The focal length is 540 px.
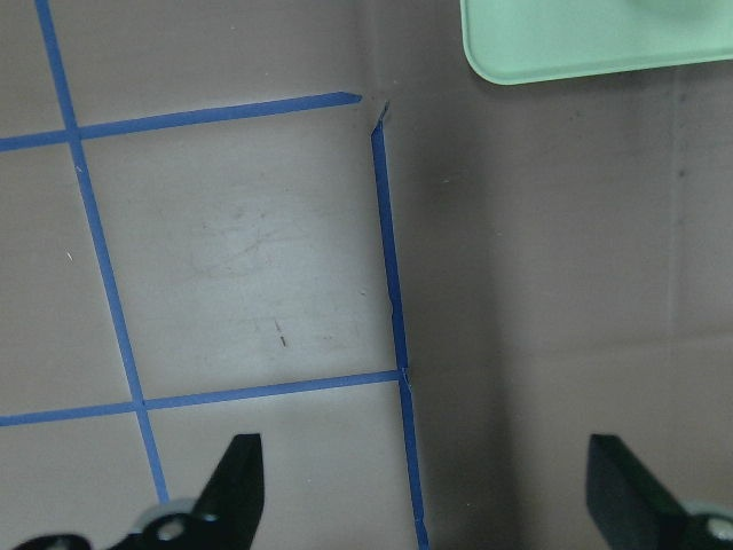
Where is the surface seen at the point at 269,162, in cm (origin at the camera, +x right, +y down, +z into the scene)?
(-8.6, -9.1, 43.3)

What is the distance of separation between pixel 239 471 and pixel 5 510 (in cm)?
54.9

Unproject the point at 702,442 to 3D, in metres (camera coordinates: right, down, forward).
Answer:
(0.308, 0.159, 0.503)

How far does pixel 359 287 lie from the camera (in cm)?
46.1

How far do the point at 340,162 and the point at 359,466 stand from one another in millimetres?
282

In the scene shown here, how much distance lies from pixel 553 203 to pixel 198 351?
1.086ft

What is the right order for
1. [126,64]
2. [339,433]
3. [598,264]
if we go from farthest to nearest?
[339,433]
[598,264]
[126,64]

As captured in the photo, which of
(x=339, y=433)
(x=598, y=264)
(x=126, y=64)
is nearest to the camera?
(x=126, y=64)

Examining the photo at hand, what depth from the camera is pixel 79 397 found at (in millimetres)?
483

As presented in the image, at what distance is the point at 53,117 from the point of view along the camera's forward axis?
1.381 feet

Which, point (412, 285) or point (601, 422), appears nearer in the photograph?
point (412, 285)

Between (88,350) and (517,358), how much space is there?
0.38 meters

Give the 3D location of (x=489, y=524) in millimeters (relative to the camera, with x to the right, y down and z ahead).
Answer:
(111, 244, 523)

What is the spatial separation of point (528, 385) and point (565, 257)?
121 millimetres

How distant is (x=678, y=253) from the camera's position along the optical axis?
0.46 metres

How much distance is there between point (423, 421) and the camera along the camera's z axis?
494 mm

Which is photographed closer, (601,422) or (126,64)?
(126,64)

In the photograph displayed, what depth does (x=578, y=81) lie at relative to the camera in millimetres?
422

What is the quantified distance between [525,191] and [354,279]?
6.29 inches

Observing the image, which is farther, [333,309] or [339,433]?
[339,433]

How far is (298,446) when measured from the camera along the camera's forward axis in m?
0.50

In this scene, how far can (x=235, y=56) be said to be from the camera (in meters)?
0.41

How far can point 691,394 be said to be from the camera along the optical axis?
49.1cm
